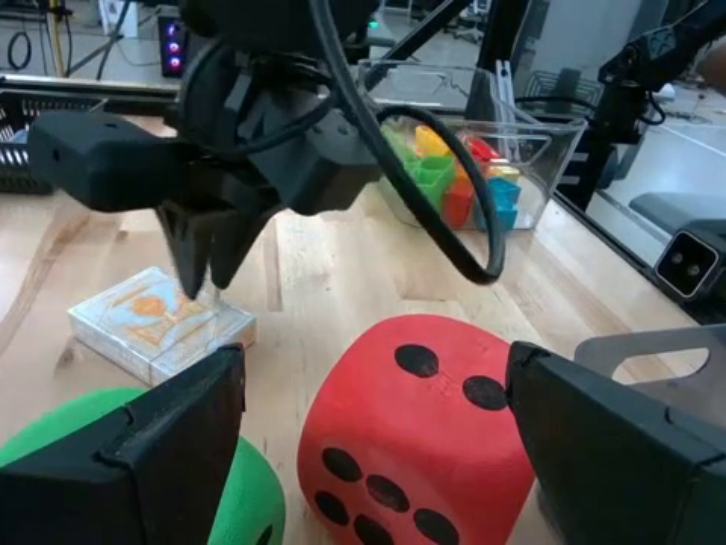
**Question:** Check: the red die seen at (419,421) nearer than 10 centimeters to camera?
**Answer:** No

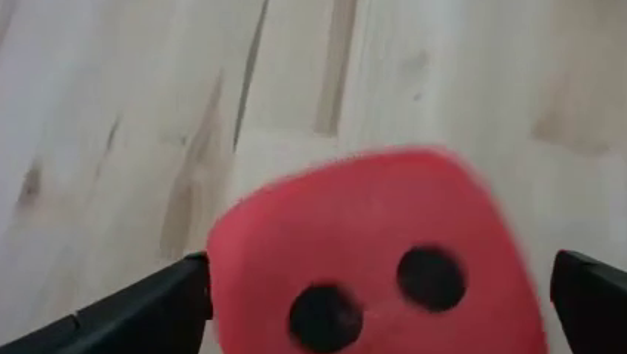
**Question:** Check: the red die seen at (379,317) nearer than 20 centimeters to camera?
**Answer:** Yes

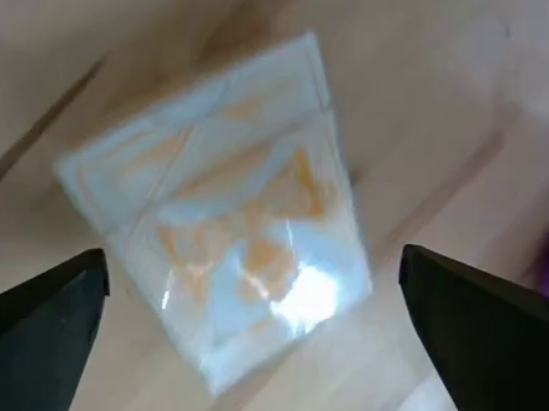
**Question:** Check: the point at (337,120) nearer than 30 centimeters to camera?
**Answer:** Yes

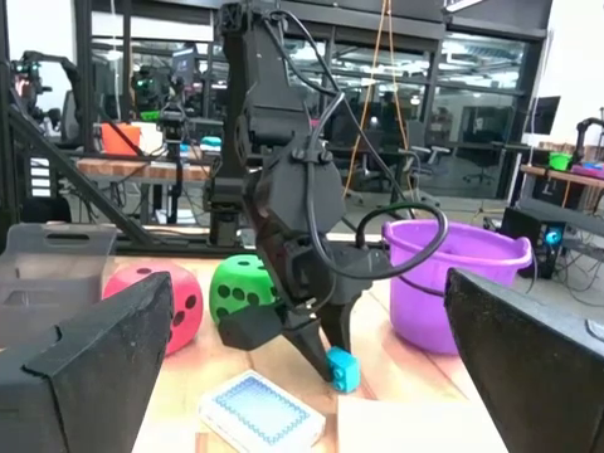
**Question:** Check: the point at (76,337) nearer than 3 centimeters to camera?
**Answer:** No

